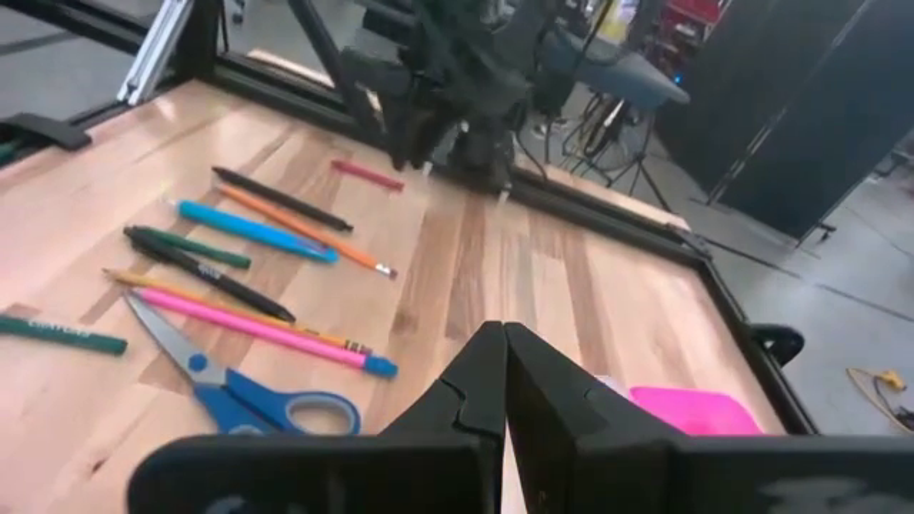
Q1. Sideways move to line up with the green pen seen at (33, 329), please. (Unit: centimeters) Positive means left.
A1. 25.3

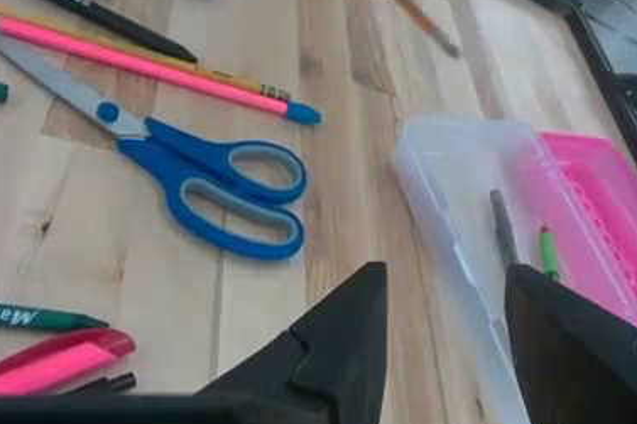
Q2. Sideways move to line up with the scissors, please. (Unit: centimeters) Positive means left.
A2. 11.7

